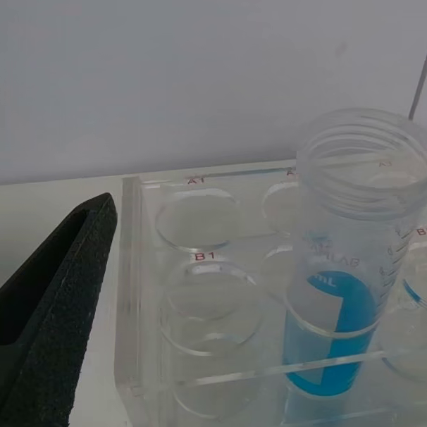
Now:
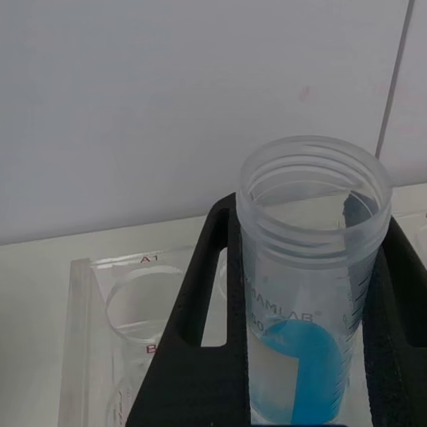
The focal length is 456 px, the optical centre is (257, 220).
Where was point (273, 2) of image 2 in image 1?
out of view
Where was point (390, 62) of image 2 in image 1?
out of view
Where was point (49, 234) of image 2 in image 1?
[89, 171]
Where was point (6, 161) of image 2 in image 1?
[53, 93]
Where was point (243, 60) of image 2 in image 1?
[288, 3]
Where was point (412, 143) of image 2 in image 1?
out of view
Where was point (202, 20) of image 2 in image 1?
out of view
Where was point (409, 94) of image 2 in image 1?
out of view
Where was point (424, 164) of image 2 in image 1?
out of view
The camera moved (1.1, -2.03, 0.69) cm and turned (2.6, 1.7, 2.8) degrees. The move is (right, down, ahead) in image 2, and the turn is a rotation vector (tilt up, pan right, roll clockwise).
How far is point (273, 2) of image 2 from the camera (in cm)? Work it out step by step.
Match in image 1: out of view, so can't triangulate
Estimated depth ≈ 21.8 cm
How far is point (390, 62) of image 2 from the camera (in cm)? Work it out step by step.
Match in image 1: out of view, so can't triangulate
Estimated depth ≈ 25.7 cm
